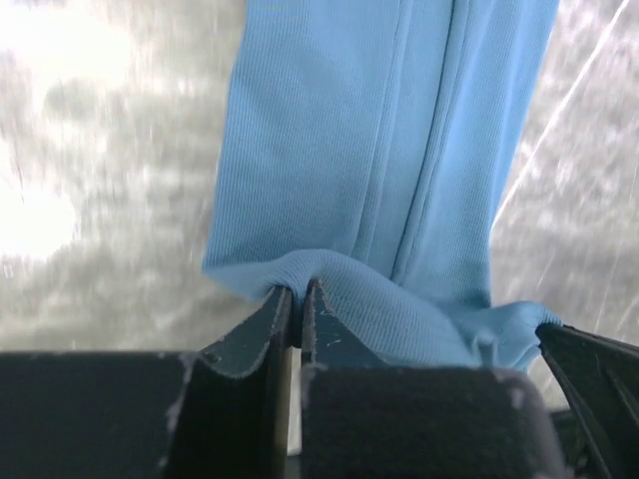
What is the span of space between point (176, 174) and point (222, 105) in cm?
3.9

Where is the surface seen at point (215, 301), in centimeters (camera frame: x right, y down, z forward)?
(-5.4, 3.2, 20.6)

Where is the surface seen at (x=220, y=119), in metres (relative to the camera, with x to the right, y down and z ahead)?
(-0.046, -0.058, 0.184)

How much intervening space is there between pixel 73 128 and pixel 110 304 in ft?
0.27

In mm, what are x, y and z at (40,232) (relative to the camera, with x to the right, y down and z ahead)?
(-120, -4, 167)

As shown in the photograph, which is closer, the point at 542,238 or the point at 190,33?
the point at 190,33

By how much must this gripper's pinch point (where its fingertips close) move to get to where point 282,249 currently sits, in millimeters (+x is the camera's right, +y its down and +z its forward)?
(-13, -13, 58)

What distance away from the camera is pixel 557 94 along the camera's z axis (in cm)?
26.5

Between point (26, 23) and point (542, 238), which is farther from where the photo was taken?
point (542, 238)

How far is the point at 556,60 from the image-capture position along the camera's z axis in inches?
10.13

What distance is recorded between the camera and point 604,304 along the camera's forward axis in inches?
13.89

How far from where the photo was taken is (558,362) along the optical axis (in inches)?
7.87

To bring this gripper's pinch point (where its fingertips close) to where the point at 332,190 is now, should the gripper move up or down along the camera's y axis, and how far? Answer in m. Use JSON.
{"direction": "up", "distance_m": 0.046}

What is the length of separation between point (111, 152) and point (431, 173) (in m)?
0.17

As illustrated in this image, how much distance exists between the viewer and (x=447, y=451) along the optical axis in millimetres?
29

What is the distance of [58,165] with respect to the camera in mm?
163

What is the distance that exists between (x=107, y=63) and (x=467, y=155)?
0.20 metres

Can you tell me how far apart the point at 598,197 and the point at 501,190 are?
0.370 ft

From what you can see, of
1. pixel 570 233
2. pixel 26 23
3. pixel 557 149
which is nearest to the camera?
pixel 26 23

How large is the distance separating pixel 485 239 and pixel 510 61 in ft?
0.36

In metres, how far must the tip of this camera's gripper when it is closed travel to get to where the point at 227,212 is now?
0.07

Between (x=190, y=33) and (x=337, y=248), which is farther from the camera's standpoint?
(x=337, y=248)

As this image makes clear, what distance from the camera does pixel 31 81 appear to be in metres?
0.15

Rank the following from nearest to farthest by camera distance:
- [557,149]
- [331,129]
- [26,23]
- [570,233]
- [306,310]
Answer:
[306,310] → [26,23] → [331,129] → [557,149] → [570,233]

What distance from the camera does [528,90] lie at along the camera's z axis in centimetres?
24.7

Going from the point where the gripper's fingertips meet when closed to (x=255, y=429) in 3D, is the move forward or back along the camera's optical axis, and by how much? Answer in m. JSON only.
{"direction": "back", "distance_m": 0.093}

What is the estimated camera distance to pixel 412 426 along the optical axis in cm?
3.0
